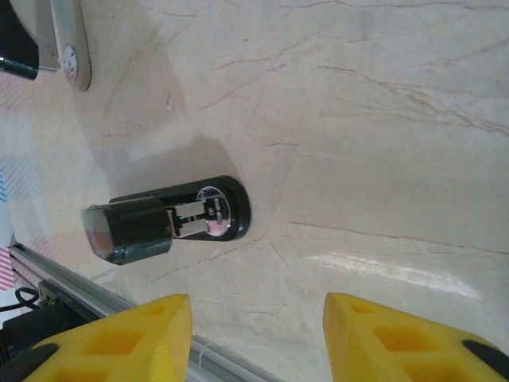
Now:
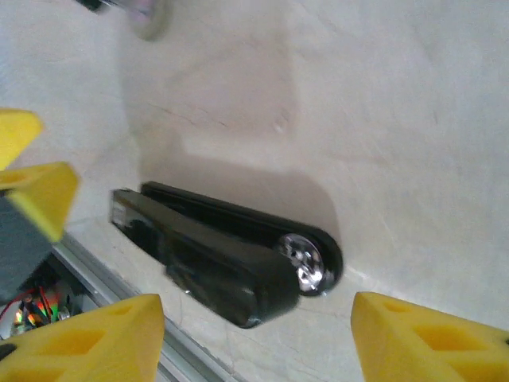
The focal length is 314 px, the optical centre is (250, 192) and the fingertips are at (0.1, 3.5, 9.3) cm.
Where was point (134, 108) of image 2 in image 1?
[92, 146]
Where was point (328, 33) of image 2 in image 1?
[173, 21]
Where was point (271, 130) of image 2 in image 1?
[166, 111]
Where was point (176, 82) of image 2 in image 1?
[107, 111]
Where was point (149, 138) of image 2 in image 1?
[106, 162]
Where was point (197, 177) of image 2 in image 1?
[140, 177]
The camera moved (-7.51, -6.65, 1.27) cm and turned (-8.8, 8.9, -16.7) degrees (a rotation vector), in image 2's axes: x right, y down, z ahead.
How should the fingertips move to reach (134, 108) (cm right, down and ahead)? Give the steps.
Same point in image 1: (92, 146)
Lens distortion: small
Corrected for the turn = (92, 146) rotated by (8.8, -8.9, 16.7) degrees = (47, 30)
Disparity in x = 47 − 134 = -87 px
Pixels from centre = 47 − 250 = -203 px
Depth = (focal length × move right − pixels from centre × move ahead) / disparity = (314 × (-7.51) − (-203) × 1.27) / (-87) = (-2358.14 − (-257.81)) / (-87) = -2100.33 / (-87) = 24.1 cm
Right of the camera = (x − centre x) × depth / focal length = (134 − 250) × 24.1 / 314 = -8.9 cm
Down from the camera = (y − centre y) × depth / focal length = (108 − 192) × 24.1 / 314 = -6.4 cm
Offset = (right, down, depth) − fingertips = (-8.9, -6.4, 24.1) − (0.1, 3.5, 9.3) = (-9.0, -9.9, 14.8) cm
Between the fingers? no
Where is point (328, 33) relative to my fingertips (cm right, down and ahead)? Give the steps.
Same point in image 1: (173, 21)
Lens distortion: small
Corrected for the turn = (173, 21) rotated by (8.8, -8.9, 16.7) degrees = (177, -82)
Disparity in x = 177 − 328 = -151 px
Pixels from centre = 177 − 250 = -73 px
Depth = (focal length × move right − pixels from centre × move ahead) / disparity = (314 × (-7.51) − (-73) × 1.27) / (-151) = (-2358.14 − (-92.71)) / (-151) = -2265.43 / (-151) = 15.0 cm
Right of the camera = (x − centre x) × depth / focal length = (328 − 250) × 15.0 / 314 = 3.7 cm
Down from the camera = (y − centre y) × depth / focal length = (33 − 192) × 15.0 / 314 = -7.6 cm
Offset = (right, down, depth) − fingertips = (3.7, -7.6, 15.0) − (0.1, 3.5, 9.3) = (3.6, -11.1, 5.7) cm
Between the fingers? no
